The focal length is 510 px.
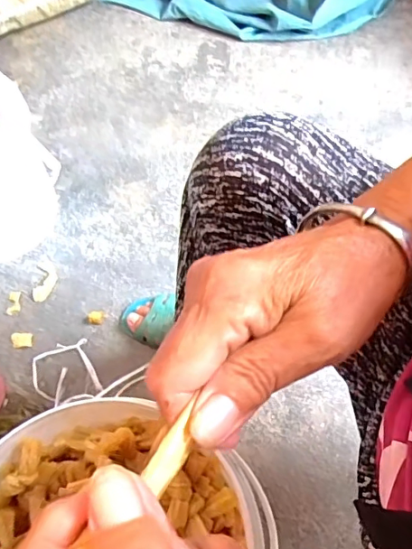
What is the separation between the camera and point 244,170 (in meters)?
0.33

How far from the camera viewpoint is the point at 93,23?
1.16 meters

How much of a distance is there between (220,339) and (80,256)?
2.338 feet

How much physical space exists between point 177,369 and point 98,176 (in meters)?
0.81

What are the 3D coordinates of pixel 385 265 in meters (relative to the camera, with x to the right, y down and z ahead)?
(0.073, -0.004, 0.202)

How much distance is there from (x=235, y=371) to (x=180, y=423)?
2.6 cm

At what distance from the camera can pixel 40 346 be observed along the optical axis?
777 millimetres

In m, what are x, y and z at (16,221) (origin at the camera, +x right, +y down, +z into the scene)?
(-0.306, -0.086, 0.866)

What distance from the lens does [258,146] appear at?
1.089ft

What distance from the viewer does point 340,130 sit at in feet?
3.10

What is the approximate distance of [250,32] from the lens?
42.49 inches

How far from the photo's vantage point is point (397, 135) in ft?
3.02

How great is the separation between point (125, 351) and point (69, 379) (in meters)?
0.09

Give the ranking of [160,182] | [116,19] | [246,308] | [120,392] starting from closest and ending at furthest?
[246,308] → [120,392] → [160,182] → [116,19]

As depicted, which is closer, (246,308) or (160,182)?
(246,308)

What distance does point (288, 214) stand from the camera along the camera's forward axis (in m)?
0.33

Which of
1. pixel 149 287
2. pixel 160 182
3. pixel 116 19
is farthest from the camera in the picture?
pixel 116 19

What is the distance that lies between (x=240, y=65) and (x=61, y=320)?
638 mm

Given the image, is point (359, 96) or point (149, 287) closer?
point (149, 287)

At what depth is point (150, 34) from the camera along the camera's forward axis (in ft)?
3.67

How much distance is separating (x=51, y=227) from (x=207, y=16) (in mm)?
580

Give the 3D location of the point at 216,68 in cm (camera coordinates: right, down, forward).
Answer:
(2.4, -42.3, 106.0)

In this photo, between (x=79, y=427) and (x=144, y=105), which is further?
(x=144, y=105)
